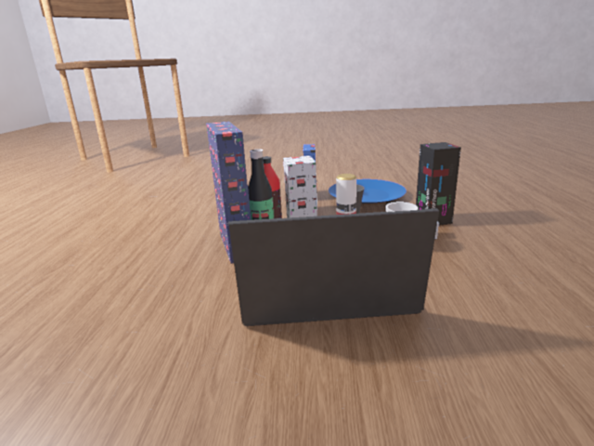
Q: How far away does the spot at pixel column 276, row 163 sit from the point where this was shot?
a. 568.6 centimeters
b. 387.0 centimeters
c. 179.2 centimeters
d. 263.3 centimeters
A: c.
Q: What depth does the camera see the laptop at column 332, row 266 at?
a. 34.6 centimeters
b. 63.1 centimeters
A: b.
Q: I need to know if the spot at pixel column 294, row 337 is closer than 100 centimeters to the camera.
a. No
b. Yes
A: b.
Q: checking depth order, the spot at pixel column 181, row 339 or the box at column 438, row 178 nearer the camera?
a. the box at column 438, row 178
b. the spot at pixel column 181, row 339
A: b.
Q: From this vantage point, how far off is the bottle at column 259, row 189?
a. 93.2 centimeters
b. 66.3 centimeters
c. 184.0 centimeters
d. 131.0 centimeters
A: a.
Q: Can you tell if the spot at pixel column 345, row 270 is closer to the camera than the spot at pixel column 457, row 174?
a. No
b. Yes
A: b.
